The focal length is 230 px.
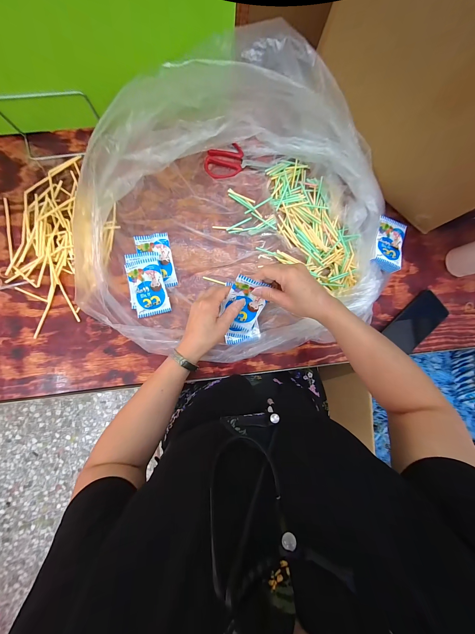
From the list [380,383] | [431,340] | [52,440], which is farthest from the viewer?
[52,440]

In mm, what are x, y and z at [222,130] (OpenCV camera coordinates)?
(-25, -316, 404)

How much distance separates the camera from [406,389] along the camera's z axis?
29.0 cm

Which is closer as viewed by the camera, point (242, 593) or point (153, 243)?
point (242, 593)

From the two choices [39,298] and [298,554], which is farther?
[39,298]

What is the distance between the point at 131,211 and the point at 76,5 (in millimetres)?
658

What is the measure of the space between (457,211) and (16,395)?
35.79 inches

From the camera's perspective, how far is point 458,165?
396mm

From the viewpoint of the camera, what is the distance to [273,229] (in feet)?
1.588

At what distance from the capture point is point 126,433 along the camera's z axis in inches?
12.35

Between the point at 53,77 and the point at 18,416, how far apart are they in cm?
122.4

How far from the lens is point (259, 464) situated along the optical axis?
211mm

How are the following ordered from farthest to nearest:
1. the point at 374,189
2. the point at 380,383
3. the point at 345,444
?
the point at 374,189
the point at 380,383
the point at 345,444

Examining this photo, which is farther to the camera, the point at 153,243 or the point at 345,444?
the point at 153,243

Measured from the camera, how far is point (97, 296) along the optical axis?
1.207ft

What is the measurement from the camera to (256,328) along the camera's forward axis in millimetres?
460

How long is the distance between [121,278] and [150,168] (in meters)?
0.199

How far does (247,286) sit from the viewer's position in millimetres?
374

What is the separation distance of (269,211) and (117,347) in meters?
0.416

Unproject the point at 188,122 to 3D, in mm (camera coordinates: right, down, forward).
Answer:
(-77, -308, 380)

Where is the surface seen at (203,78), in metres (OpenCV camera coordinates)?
(-0.047, -0.334, 0.336)

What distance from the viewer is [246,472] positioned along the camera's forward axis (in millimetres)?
204

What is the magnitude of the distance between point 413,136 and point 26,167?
0.701 metres
